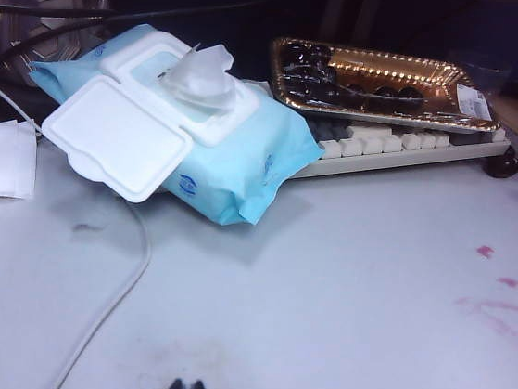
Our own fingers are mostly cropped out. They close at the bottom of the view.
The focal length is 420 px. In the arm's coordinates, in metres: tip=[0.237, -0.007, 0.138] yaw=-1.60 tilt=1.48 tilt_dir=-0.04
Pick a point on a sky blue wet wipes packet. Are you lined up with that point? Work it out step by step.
Sky blue wet wipes packet: pixel (204, 134)
Where the gripper would land, going straight down: below the picture
Gap right in the picture ≈ -0.007 m
Gap up in the picture ≈ 0.237 m
Picture right, in the arm's axes = (cos(yaw), sin(yaw)) = (cos(-1.60), sin(-1.60)) = (-0.029, -1.000)
Picture up, in the arm's axes = (-sin(yaw), cos(yaw)) = (1.000, -0.029)
Move = gap right · picture right + gap up · picture up = -0.007 · (-0.029, -1.000) + 0.237 · (1.000, -0.029) = (0.237, 0.000) m
Goal = tip + move = (0.237, -0.007) + (0.237, 0.000) = (0.474, -0.007) m
Length of the move = √(0.237² + 0.000²) = 0.237 m
Lined up (within 0.02 m)? 0.237 ≥ 0.02, so no
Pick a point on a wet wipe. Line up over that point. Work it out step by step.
Wet wipe: pixel (198, 72)
Where the gripper would land, going straight down: below the picture
Gap right in the picture ≈ -0.017 m
Gap up in the picture ≈ 0.295 m
Picture right, in the arm's axes = (cos(yaw), sin(yaw)) = (cos(-1.60), sin(-1.60)) = (-0.029, -1.000)
Picture up, in the arm's axes = (-sin(yaw), cos(yaw)) = (1.000, -0.029)
Move = gap right · picture right + gap up · picture up = -0.017 · (-0.029, -1.000) + 0.295 · (1.000, -0.029) = (0.295, 0.008) m
Goal = tip + move = (0.237, -0.007) + (0.295, 0.008) = (0.532, 0.001) m
Length of the move = √(0.295² + 0.008²) = 0.295 m
Lined up already (within 0.02 m)? 0.295 ≥ 0.02, so no
